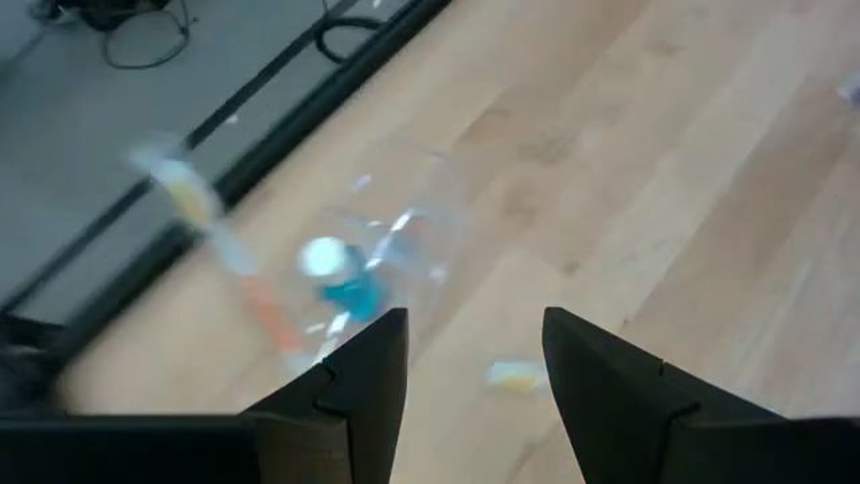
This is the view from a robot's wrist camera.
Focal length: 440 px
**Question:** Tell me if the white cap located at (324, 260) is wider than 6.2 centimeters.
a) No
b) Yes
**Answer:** a

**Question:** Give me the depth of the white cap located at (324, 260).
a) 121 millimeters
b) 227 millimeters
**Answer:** b

